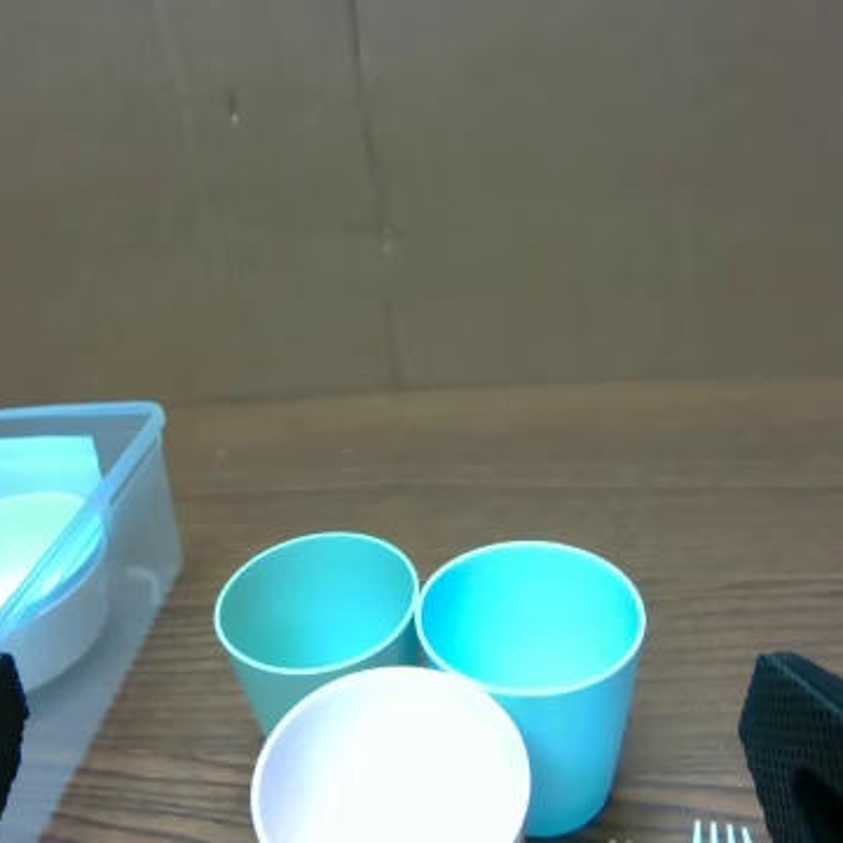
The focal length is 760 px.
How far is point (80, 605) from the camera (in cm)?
32.6
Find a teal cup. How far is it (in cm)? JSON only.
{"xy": [532, 607], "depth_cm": 29.5}
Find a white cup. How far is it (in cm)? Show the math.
Position in the image: (392, 762)
Edges: (261, 755), (525, 755)
Span in pixels = 525 − 261 = 264 px
True span ≈ 7.4 cm
Depth = focal length × true span ÷ span in pixels = 760 × 7.4 ÷ 264 = 21.3 cm
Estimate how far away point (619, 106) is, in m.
0.51
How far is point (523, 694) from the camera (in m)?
0.23
